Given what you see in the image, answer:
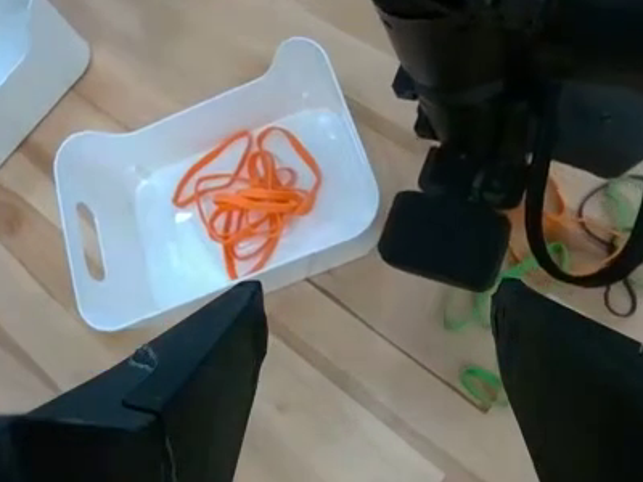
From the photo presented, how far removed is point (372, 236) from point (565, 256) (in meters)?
0.13

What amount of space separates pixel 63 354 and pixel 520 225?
1.143 ft

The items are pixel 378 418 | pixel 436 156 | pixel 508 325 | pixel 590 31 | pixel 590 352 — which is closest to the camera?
pixel 590 352

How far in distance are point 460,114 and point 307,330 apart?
195 millimetres

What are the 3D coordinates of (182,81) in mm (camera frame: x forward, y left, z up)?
(439, 116, 134)

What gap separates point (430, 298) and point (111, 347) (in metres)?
0.24

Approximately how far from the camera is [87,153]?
1.304 ft

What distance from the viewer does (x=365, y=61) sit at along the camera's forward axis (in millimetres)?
403

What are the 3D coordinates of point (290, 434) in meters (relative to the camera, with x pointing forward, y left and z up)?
(0.356, 0.021, -0.129)

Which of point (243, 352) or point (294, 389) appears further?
point (294, 389)

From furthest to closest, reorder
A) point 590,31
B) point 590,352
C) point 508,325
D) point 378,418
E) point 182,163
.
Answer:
point 182,163 > point 378,418 > point 590,31 > point 508,325 > point 590,352

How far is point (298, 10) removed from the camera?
0.43 meters

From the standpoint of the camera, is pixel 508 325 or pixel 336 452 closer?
pixel 508 325

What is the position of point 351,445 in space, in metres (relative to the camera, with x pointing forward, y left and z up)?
(0.345, -0.020, -0.133)

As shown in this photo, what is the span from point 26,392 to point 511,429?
13.85 inches

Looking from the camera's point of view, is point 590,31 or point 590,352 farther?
point 590,31

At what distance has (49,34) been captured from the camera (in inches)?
16.42

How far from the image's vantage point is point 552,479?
85 mm

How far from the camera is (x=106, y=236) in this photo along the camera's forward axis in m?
0.40

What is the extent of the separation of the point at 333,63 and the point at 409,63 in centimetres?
21.6

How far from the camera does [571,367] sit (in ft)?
0.25

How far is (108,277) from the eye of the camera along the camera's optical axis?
1.318 ft

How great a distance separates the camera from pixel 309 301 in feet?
1.22
